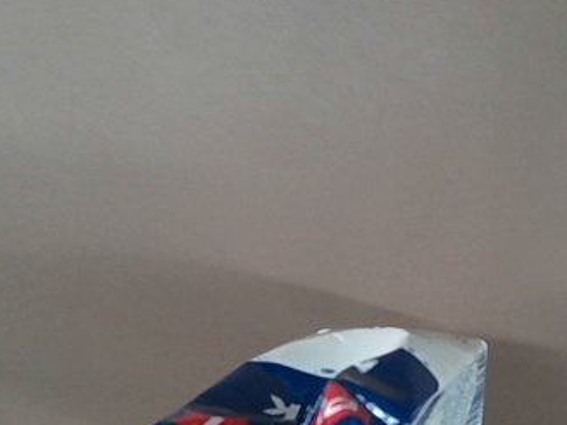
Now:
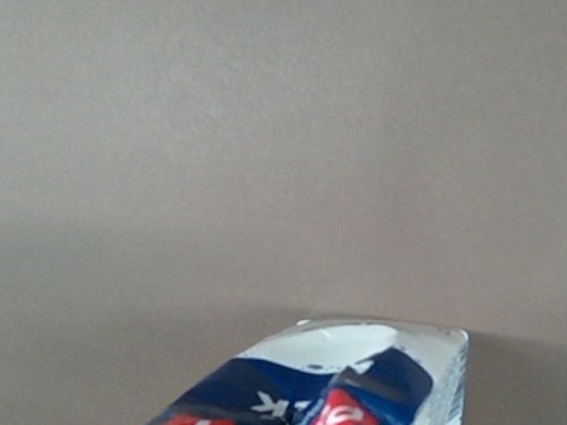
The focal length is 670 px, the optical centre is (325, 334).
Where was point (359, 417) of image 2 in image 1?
moved
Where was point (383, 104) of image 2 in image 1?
[527, 93]
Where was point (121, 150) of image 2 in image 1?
[266, 107]
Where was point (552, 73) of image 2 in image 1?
out of view
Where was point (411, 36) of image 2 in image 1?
[563, 33]
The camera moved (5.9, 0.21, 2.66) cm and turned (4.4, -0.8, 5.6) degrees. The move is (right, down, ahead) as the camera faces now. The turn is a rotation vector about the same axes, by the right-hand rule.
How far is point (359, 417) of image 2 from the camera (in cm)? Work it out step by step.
In image 1: it moved, so can't triangulate
Depth by eye ≈ 14.6 cm
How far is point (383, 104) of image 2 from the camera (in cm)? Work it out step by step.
In image 1: (527, 93)
Lens distortion: small
Corrected for the turn = (527, 93) rotated by (-4.4, 0.8, -5.6) degrees = (510, 130)
Disparity in x = 510 − 383 = 127 px
Pixels from centre = 510 − 325 = 185 px
Depth = (focal length × move right − pixels from centre × move ahead) / disparity = (670 × 5.9 − 185 × 2.66) / 127 = (3953 − 492.1) / 127 = 3460.9 / 127 = 27.3 cm
